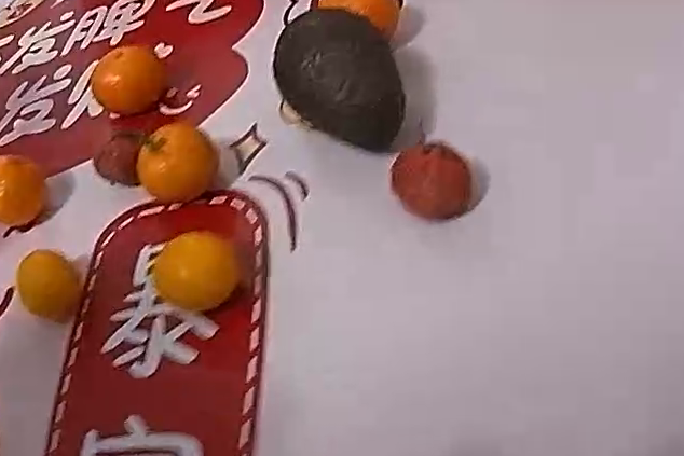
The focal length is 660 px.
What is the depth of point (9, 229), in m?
0.336
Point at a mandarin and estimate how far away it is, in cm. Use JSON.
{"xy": [194, 268], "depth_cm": 25.0}
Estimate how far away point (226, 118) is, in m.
0.340
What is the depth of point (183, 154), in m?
0.287
